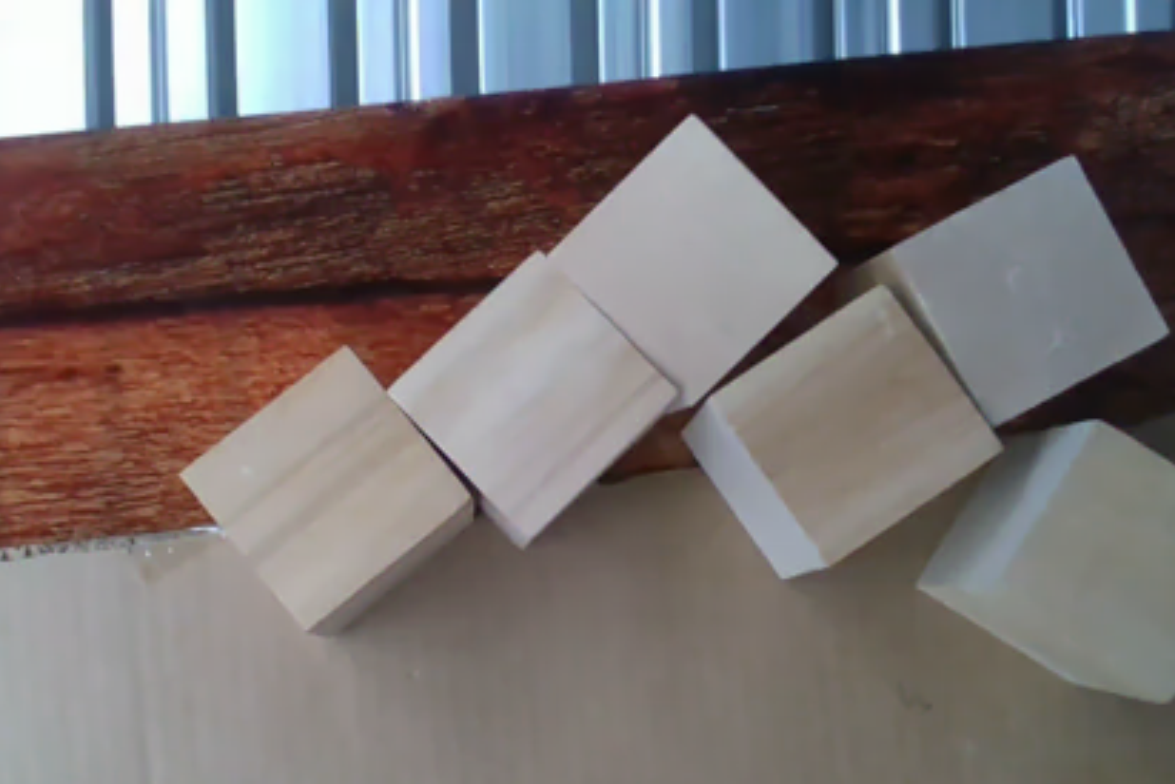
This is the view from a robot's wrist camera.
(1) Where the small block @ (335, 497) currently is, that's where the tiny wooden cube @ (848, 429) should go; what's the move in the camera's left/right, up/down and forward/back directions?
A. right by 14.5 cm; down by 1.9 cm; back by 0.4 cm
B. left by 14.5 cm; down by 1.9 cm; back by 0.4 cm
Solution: B
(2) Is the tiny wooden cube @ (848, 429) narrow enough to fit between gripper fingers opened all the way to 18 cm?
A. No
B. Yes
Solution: B
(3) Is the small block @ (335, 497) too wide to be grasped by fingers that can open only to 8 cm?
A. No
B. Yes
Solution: A
